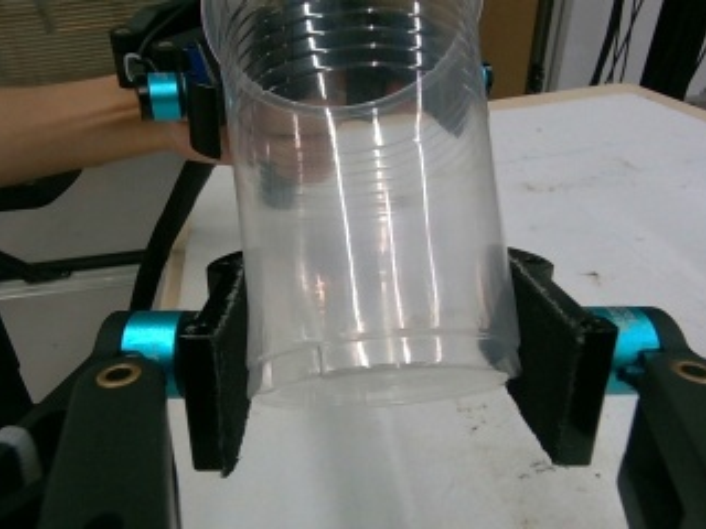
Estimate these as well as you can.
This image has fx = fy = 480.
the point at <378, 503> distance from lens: 19.3 cm.
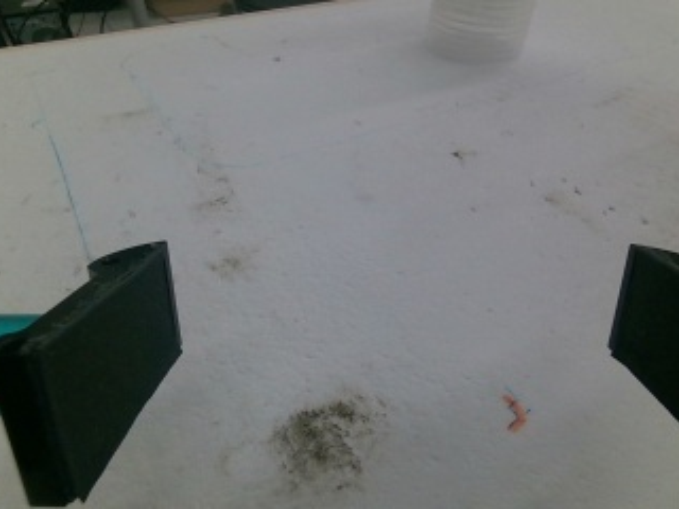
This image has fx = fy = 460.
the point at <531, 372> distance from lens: 14.1 cm.
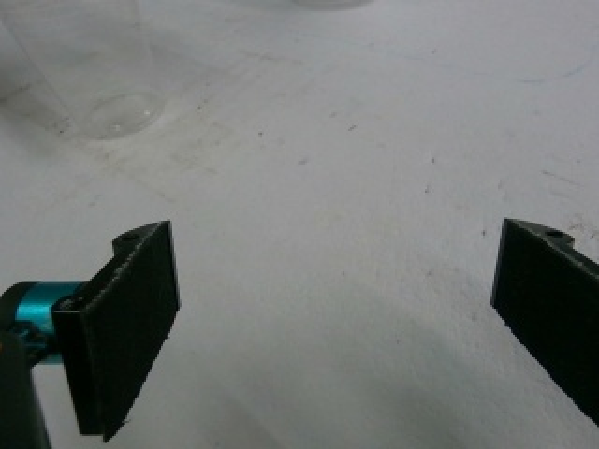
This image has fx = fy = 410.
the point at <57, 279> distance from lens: 15.0 cm.
